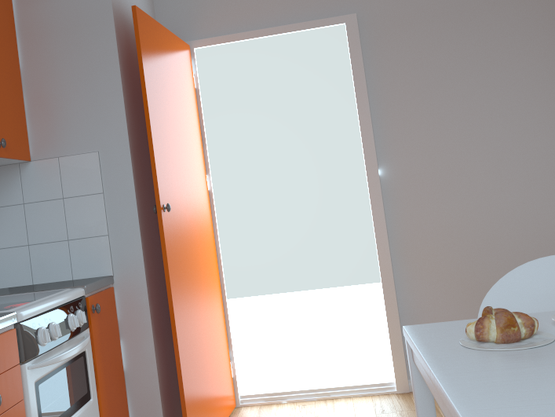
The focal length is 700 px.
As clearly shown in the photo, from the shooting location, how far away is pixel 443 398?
3.59ft

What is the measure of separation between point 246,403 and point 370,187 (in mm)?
1368

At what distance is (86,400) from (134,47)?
168 cm

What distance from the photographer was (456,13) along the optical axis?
381 cm

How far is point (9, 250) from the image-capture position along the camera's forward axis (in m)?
3.03

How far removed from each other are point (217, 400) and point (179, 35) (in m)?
2.00

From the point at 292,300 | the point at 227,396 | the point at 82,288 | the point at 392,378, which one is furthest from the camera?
the point at 292,300

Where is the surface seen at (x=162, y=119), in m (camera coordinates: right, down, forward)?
(-0.53, -0.41, 3.17)

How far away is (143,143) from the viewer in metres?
3.25

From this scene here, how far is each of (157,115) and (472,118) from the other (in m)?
1.74

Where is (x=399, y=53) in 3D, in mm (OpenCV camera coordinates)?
(662, -842, 3830)

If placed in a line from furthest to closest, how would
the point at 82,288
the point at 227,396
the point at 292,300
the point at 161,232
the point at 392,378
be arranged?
1. the point at 292,300
2. the point at 392,378
3. the point at 227,396
4. the point at 161,232
5. the point at 82,288

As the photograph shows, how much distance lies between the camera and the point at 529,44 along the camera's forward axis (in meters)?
3.79

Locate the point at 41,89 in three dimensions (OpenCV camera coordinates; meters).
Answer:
(-1.06, -0.53, 3.02)

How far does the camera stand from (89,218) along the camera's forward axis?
3.01 m

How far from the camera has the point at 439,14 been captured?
12.5 ft

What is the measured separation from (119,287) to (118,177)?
48cm

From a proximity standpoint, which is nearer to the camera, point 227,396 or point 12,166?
point 12,166

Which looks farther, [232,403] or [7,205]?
[232,403]

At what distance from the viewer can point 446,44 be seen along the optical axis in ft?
12.5

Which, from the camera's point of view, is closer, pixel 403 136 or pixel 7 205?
pixel 7 205

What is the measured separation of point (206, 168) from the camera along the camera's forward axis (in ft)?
12.7

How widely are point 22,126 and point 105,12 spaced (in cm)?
62
